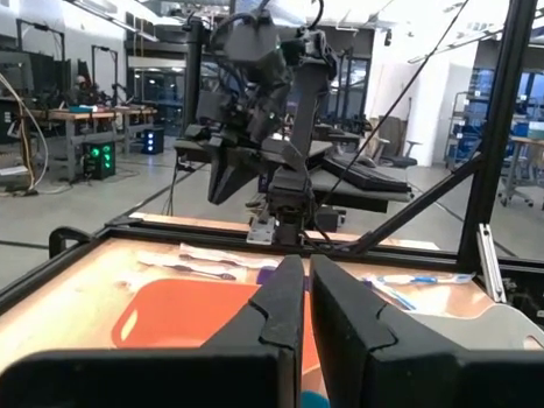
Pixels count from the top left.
the orange tray at 178,310 relative to the jaws, all three axes please
Use cm. Just the number. Count left and down and forward as positive.
=> +11.6, +21.2, +27.2
